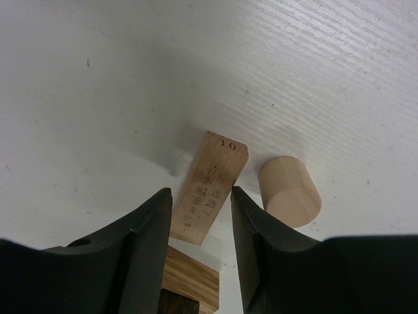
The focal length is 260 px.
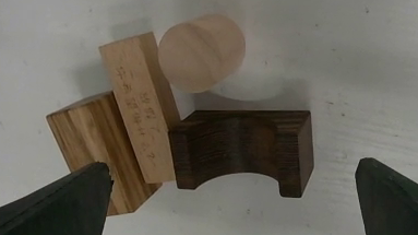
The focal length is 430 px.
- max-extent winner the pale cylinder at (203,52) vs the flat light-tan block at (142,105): the flat light-tan block
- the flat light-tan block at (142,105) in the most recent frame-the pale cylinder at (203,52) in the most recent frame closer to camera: the pale cylinder
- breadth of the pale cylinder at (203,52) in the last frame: 2.7 centimetres
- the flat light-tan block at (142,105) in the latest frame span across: 2.7 centimetres
